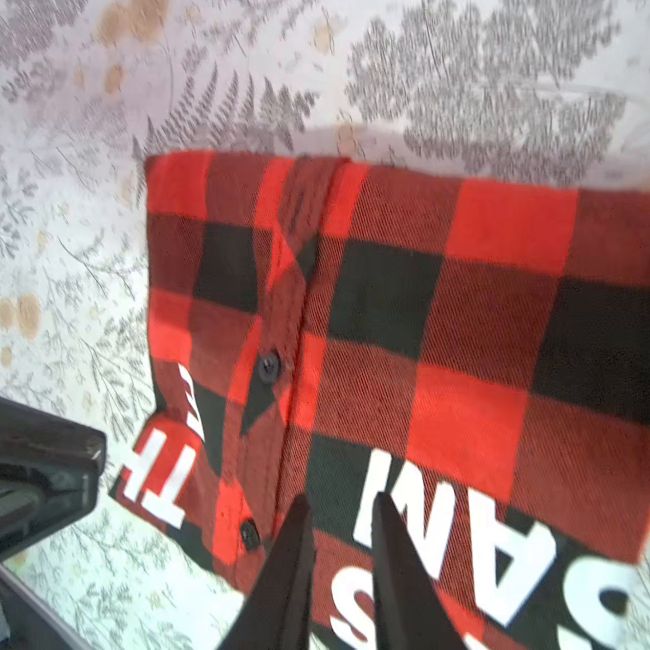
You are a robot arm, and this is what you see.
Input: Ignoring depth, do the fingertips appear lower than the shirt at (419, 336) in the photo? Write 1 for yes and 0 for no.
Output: 1.
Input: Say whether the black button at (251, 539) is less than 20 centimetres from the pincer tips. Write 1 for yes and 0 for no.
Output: 1
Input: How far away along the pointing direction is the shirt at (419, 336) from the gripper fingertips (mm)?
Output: About 66 millimetres along the axis.
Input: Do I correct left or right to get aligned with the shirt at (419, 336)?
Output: Right for the shirt at (419, 336).
